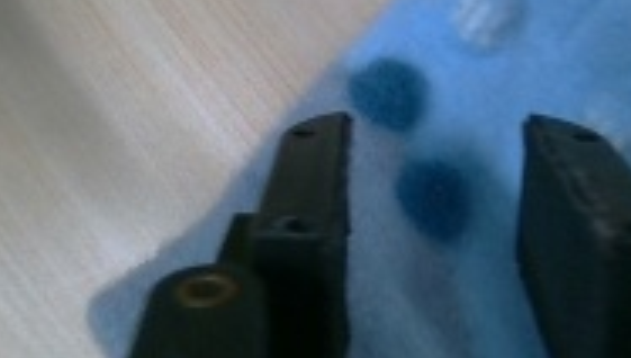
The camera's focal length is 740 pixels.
Query: Depth check: is point column 345, row 140 in front of the light blue glove at column 595, row 52 from the camera's point of view?
Result: yes
Query: How far does point column 82, row 271 sit from the light blue glove at column 595, row 52?
Result: 11 cm
Query: What is the distance between the camera and point column 534, row 55?
Result: 13 cm
Query: What's the straight distance from point column 544, row 52 over to point column 399, row 38?
Result: 3 cm
Query: For this image, determine the depth of point column 55, row 315.
Result: 16 cm
Query: For the log: distance between point column 55, row 315 and point column 345, row 140?
Result: 9 cm
Query: distance camera point column 82, row 271
Result: 16 cm
